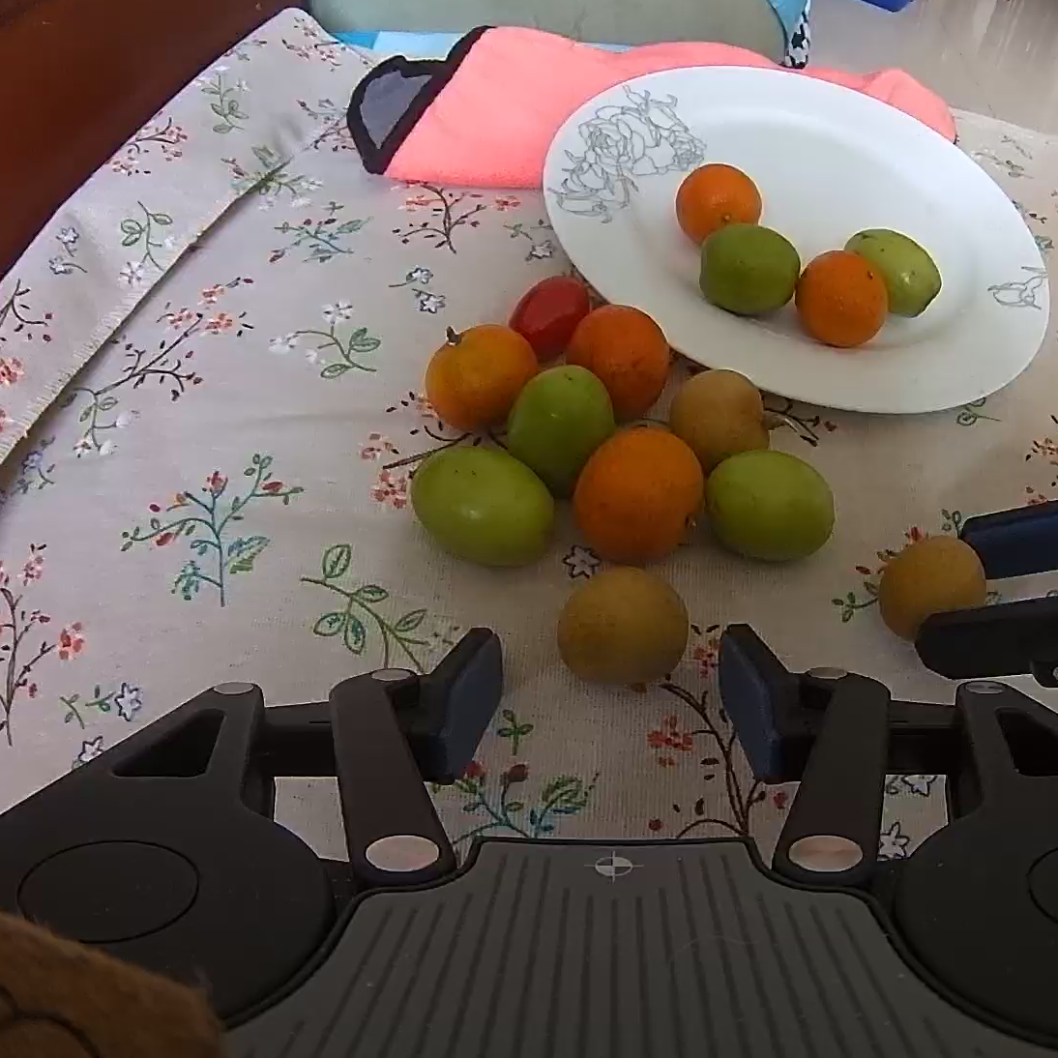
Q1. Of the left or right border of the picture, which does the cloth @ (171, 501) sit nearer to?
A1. left

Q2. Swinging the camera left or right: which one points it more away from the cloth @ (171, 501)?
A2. right

